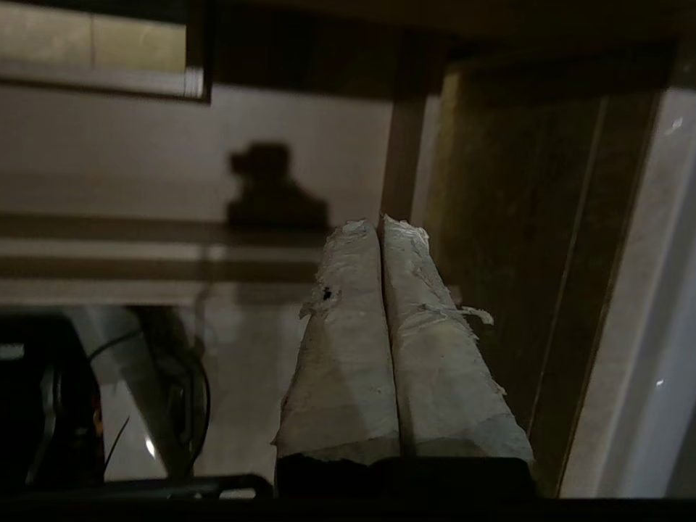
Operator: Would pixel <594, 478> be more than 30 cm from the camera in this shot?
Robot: Yes
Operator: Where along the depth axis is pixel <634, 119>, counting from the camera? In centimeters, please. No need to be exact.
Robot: Maybe 43 cm.
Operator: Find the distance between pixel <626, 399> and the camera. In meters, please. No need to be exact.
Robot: 0.47 m.
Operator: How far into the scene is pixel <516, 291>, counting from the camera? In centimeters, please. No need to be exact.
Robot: Pixel <516, 291> sits about 60 cm away.
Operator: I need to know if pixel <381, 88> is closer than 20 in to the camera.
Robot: No
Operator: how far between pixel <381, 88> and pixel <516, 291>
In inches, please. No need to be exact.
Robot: I get 14 in.
